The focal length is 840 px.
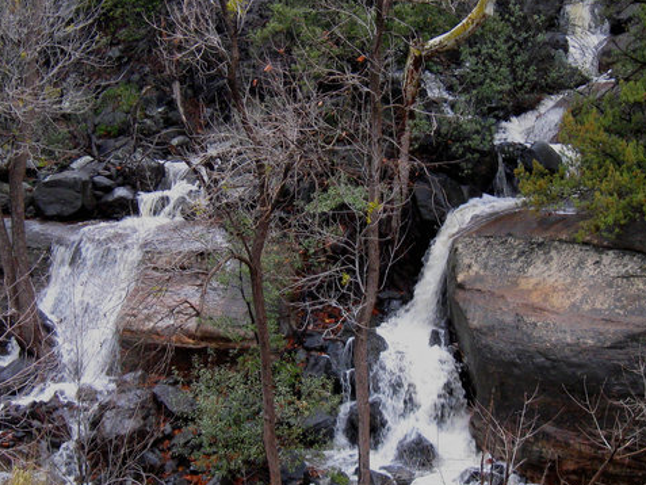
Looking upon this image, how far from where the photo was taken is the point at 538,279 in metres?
11.6

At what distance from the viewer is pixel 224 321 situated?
1234cm

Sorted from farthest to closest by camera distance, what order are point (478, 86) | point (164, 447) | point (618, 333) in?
point (478, 86) → point (164, 447) → point (618, 333)

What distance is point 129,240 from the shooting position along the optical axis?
15.7 m

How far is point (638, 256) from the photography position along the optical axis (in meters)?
11.1

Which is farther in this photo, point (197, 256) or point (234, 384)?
point (197, 256)

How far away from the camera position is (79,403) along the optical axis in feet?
37.1

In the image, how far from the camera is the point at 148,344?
1410 cm

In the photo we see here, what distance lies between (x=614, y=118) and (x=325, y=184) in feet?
14.2

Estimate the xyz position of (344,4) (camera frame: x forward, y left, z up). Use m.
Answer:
(14.40, -0.37, 4.08)

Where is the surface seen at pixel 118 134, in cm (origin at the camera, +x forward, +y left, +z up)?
(2035, 497, 261)

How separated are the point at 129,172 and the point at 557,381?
1114 cm

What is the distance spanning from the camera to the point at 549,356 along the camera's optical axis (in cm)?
1093

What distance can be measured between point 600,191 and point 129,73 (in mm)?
14295

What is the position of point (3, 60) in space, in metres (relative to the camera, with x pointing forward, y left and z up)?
(14.36, 5.48, 3.13)

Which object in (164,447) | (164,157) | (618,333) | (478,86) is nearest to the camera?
(618,333)

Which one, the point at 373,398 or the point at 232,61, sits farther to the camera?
the point at 373,398

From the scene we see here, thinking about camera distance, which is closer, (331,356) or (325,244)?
(325,244)

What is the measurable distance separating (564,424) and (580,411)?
29cm

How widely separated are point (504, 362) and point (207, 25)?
578 cm

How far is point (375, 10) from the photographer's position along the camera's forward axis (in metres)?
9.51

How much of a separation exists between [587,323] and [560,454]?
1.77 metres

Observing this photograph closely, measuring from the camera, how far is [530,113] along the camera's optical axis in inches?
638
